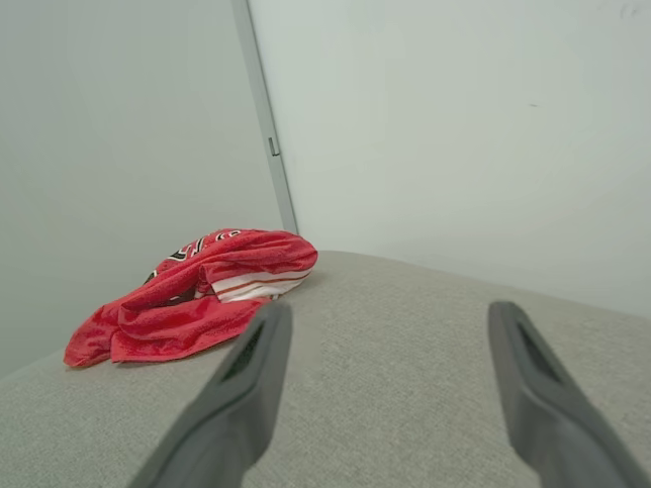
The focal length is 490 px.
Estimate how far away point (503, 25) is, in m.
0.585
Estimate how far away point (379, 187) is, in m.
0.828
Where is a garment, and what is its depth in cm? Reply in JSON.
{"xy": [194, 302], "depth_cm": 46.4}
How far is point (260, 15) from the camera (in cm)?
88.1
